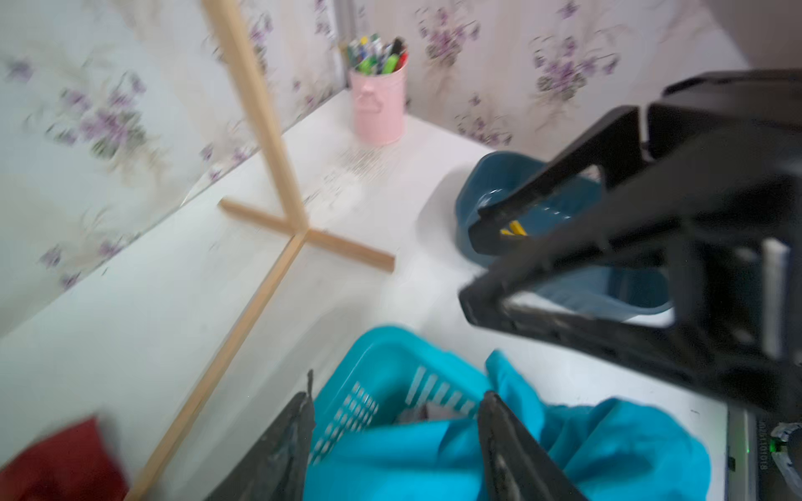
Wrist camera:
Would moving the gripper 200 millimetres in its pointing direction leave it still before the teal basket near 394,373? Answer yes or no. No.
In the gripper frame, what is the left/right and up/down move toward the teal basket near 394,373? Left: 2 millimetres / down: 112 millimetres.
